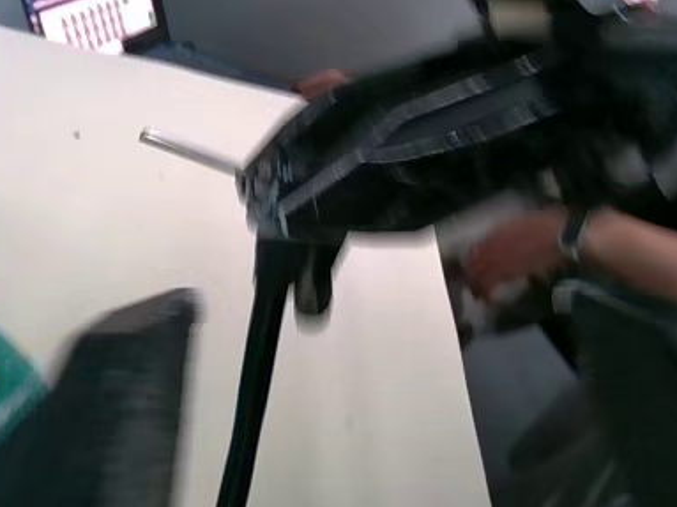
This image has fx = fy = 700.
The spot at [515, 151] has a depth from the camera of 130 mm.
The spot at [301, 242] has a depth from the camera of 128 mm.
The spot at [552, 20] has a depth from the camera of 139 mm.
